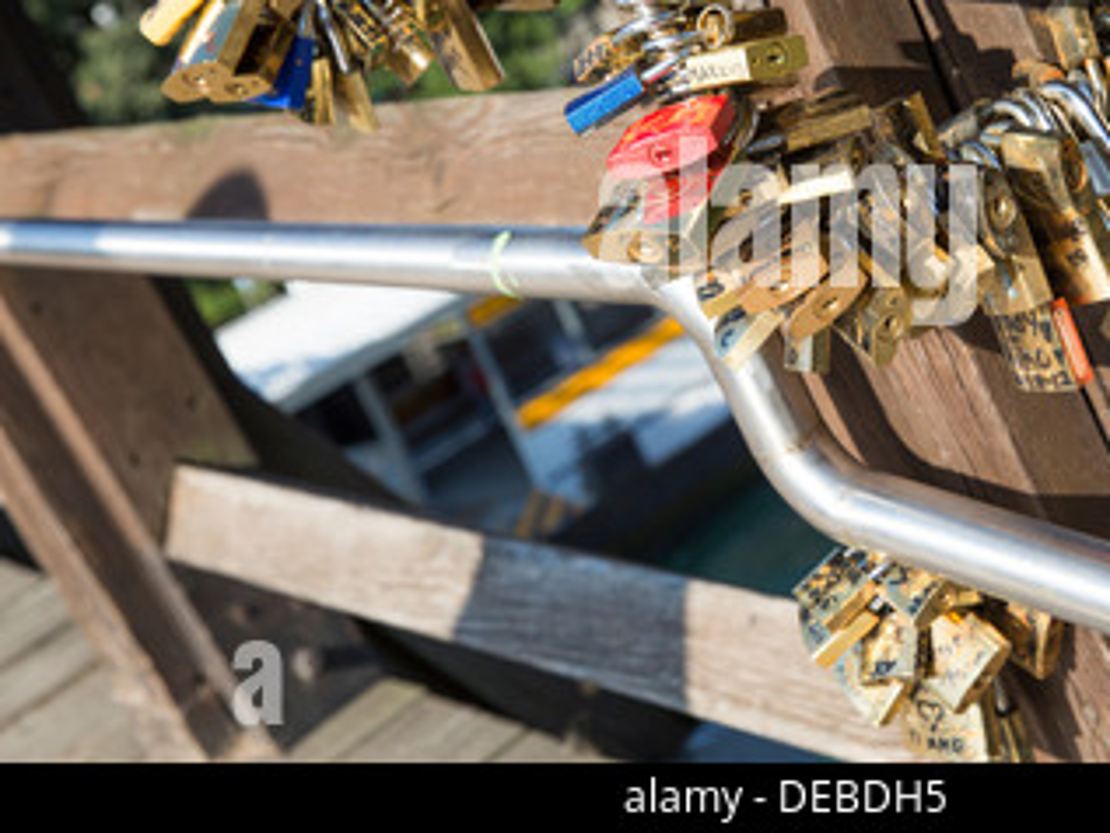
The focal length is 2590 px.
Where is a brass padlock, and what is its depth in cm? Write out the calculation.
Location: (1062, 215)
Opposite edges: (1024, 131), (1101, 302)
Apparent size = sqrt((1101 - 1024)^2 + (302 - 131)^2) = 188 px
Real size ≈ 6.9 cm
Distance = focal length * real size / apparent size = 2590 * 6.9 / 188 = 95.1 cm
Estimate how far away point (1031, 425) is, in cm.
110.7
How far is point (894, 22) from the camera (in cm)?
103.3
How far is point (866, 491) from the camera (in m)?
1.040
